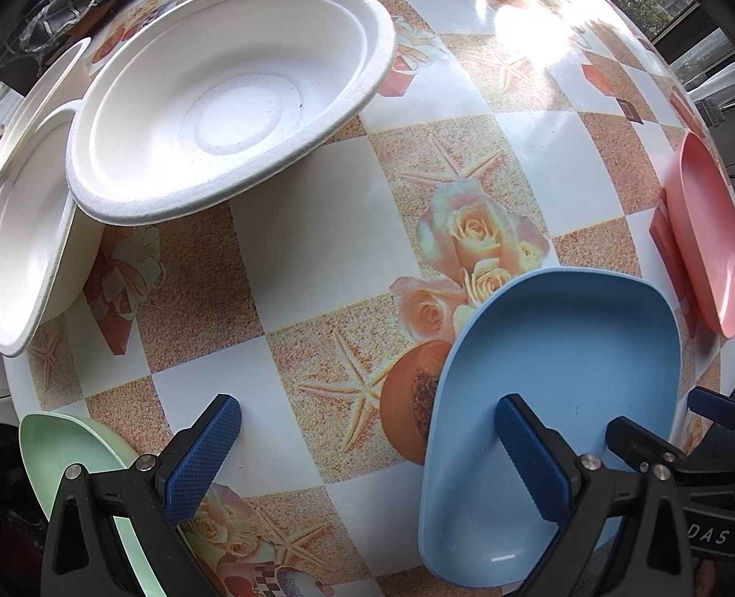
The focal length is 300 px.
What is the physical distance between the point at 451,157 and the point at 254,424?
18.0 centimetres

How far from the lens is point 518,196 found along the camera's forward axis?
153mm

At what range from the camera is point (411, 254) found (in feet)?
0.49

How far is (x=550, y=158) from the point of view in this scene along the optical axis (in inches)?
6.17

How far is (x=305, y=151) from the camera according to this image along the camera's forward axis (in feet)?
0.31

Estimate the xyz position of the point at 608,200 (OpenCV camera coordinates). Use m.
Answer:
(0.172, -0.072, 0.157)

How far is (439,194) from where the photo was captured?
152mm

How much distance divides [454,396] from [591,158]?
195 millimetres

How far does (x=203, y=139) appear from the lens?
5.52 inches

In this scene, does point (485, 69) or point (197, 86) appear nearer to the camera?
point (197, 86)

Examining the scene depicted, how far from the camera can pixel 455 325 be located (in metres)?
0.15

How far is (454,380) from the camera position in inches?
5.06

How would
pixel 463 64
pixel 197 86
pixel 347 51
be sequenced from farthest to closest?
pixel 463 64
pixel 197 86
pixel 347 51

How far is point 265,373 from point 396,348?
0.218 ft

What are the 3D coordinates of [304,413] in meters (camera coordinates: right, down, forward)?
(-0.031, 0.057, 0.142)

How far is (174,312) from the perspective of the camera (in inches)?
5.63

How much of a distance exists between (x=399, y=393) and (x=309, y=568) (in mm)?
136

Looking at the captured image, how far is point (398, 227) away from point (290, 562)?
214 mm

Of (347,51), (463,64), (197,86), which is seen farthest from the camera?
(463,64)

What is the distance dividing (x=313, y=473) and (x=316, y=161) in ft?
0.55

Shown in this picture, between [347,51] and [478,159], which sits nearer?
[347,51]

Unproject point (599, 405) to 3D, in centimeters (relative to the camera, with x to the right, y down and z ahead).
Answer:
(14.6, 6.6, 14.0)
